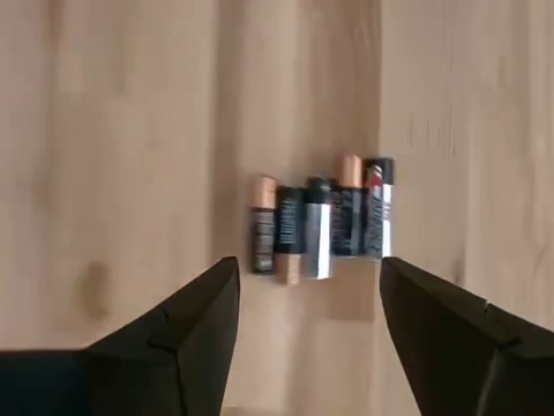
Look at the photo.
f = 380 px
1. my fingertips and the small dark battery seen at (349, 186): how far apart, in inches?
The fingertips are 3.0 in from the small dark battery seen at (349, 186).
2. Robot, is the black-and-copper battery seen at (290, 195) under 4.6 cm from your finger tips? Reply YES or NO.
NO
